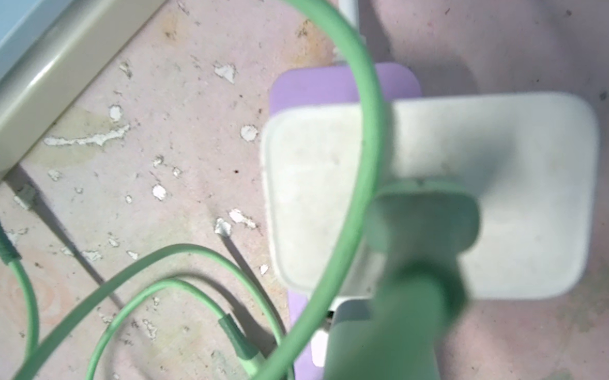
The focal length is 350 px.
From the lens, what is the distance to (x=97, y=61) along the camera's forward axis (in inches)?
6.33

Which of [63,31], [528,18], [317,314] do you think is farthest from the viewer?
[63,31]

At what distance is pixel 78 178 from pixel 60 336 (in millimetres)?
65

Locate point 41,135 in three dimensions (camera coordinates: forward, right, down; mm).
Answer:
(178, -110, -20)

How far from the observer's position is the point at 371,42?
5.45 inches

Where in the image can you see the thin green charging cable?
(365, 88)

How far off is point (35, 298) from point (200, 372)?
0.272 ft

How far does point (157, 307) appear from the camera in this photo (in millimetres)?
180

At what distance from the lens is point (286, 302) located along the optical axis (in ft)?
0.531

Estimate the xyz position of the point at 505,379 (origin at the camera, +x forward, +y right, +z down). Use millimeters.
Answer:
(139, 91, 81)

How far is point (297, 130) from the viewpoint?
65mm

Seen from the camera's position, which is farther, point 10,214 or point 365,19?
point 10,214

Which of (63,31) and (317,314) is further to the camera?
(63,31)

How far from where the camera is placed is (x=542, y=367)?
0.134m

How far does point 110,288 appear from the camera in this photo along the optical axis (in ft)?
0.588

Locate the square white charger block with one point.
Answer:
[515,200]

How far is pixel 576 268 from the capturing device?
0.168 ft

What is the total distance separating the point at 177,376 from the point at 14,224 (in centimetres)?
10.1
